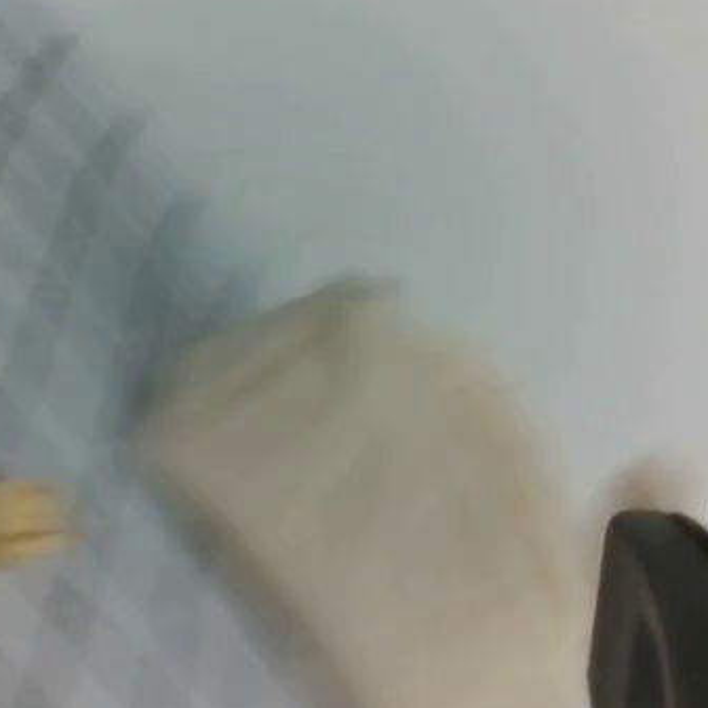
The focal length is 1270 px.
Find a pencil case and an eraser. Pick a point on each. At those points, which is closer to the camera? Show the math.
Pencil case: at (382, 517), depth ≈ 45.8 cm
Eraser: at (9, 521), depth ≈ 35.9 cm
Comparison: 35.9 < 45.8
Answer: eraser
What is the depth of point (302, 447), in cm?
45.6
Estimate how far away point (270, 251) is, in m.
0.645
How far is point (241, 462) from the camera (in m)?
0.463
